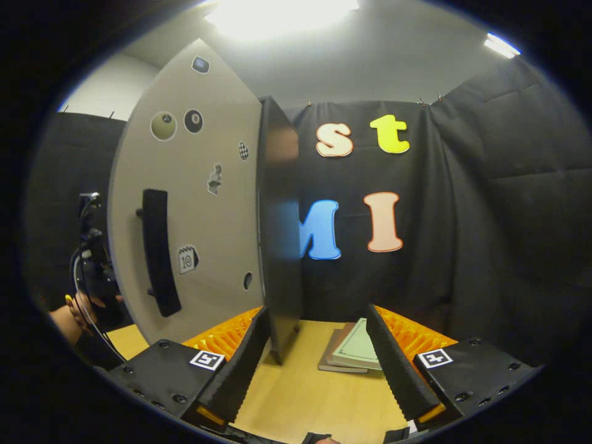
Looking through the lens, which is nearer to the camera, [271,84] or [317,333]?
[317,333]

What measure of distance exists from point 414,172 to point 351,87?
84.4 centimetres

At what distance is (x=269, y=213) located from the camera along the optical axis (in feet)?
1.576

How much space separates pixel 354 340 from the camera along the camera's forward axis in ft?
1.445

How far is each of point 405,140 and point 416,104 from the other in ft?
1.281

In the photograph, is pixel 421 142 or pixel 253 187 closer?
pixel 253 187

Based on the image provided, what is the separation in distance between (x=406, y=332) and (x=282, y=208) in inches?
20.32

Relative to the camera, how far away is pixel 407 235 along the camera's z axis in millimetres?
821

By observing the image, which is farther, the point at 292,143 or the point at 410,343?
the point at 292,143

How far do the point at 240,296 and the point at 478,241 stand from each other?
2.730 feet

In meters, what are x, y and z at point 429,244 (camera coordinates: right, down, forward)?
(0.624, 0.118, 0.766)

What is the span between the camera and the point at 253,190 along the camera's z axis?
0.439 m

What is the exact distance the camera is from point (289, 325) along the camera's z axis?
551mm

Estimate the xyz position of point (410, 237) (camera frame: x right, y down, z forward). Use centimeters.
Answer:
(53.8, 8.0, 81.5)

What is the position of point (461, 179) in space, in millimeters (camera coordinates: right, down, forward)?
(724, -223, 626)

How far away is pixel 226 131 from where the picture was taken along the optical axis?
330 millimetres

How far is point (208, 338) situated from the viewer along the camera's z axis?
8.9cm

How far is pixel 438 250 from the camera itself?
2.385ft

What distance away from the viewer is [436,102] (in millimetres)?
736

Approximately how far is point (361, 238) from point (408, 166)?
0.497 m

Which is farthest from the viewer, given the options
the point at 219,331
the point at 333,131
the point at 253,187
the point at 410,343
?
the point at 333,131

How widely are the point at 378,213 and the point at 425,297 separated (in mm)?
543

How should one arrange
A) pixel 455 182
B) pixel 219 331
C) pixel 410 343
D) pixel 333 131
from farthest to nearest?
pixel 333 131
pixel 455 182
pixel 219 331
pixel 410 343
